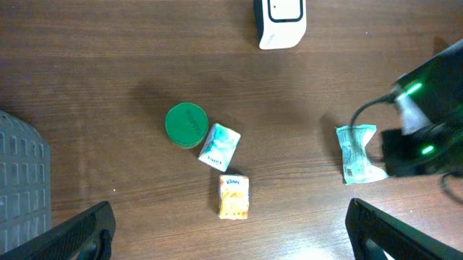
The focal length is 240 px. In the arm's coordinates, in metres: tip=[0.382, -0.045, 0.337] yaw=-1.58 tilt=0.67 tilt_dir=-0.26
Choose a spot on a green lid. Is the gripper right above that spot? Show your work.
Green lid: at (187, 122)
Where the gripper would land: (195, 184)
Gap right in the picture ≈ -0.019 m
Gap up in the picture ≈ 0.096 m
Picture right, in the arm's axes = (cos(yaw), sin(yaw)) = (cos(-1.58), sin(-1.58)) = (-0.009, -1.000)
Picture up, in the arm's axes = (-sin(yaw), cos(yaw)) = (1.000, -0.009)
Move = gap right · picture right + gap up · picture up = -0.019 · (-0.009, -1.000) + 0.096 · (1.000, -0.009) = (0.096, 0.018) m
Target = tip + move = (0.382, -0.045) + (0.096, 0.018) = (0.478, -0.027) m
Distance to move = √(0.096² + 0.018²) = 0.098 m
Lined up (within 0.02 m)? 0.098 ≥ 0.02, so no
